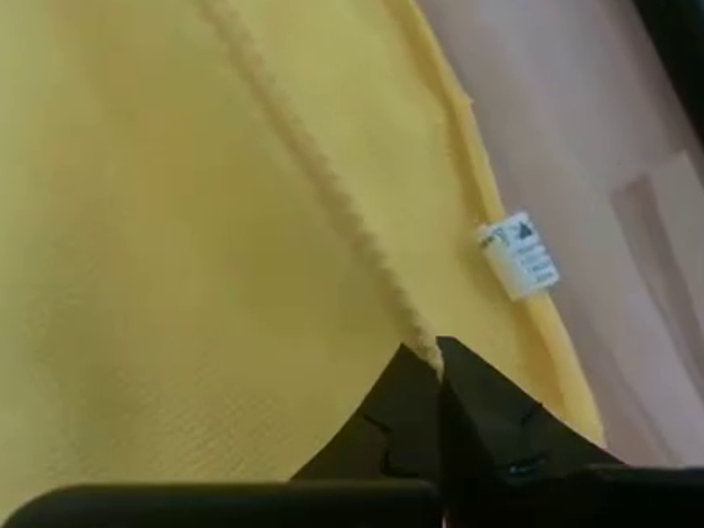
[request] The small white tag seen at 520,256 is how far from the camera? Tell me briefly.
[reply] About 15.0 centimeters.
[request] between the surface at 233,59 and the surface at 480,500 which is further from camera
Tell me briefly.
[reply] Looks like the surface at 233,59.
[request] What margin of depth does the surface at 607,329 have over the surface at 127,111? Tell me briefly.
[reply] Estimated 3.8 centimeters.
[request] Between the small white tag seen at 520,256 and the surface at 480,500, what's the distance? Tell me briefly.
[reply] It's about 9.2 centimeters.
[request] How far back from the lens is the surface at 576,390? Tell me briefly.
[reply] Close to 15.8 centimeters.
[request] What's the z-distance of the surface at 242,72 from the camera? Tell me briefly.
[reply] 13.9 centimeters from the camera.
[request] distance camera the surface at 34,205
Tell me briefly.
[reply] I'd say 12.5 centimeters.
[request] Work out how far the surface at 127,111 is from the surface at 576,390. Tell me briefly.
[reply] 13.6 centimeters or so.
